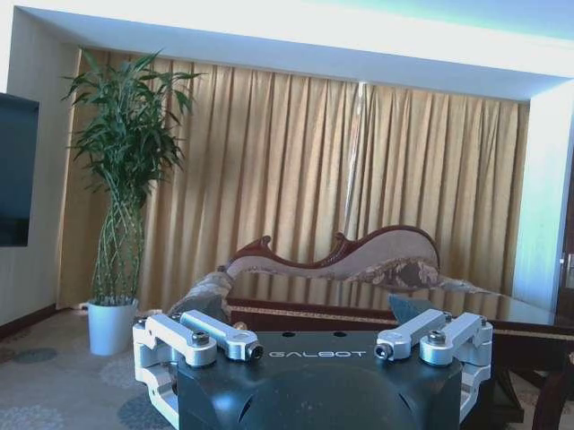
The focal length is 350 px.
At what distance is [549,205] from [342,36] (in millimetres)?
1983

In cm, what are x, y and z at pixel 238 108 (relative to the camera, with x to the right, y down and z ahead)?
(-45.3, -100.8, 319.7)

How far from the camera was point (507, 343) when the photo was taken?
1123 millimetres

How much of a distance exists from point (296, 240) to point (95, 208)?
1831mm

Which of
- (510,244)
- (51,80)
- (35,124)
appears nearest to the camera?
(35,124)

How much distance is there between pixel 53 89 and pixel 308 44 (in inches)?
80.38

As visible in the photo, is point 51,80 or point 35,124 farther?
point 51,80

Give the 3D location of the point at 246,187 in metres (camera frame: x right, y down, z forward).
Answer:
(-0.382, -0.293, 3.222)

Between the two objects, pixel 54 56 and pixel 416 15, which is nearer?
pixel 416 15

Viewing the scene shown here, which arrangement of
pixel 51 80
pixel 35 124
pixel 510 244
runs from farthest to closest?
pixel 510 244, pixel 51 80, pixel 35 124

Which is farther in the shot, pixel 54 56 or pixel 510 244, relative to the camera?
pixel 510 244

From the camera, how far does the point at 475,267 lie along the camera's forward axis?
11.111 feet

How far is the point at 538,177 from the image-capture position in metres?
2.781

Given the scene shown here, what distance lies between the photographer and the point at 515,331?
1125 millimetres

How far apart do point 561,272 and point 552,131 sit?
1.089 m

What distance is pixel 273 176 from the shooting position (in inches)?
126.84

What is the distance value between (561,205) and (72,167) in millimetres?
3916

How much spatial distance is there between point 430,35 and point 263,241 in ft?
6.220

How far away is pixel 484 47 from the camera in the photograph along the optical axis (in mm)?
2485

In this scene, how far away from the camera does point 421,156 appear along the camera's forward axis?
3.328 metres

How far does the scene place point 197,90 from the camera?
3171 millimetres

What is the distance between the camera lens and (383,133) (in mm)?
3308

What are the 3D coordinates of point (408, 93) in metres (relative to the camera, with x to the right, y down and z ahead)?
(1.139, -1.196, 3.323)
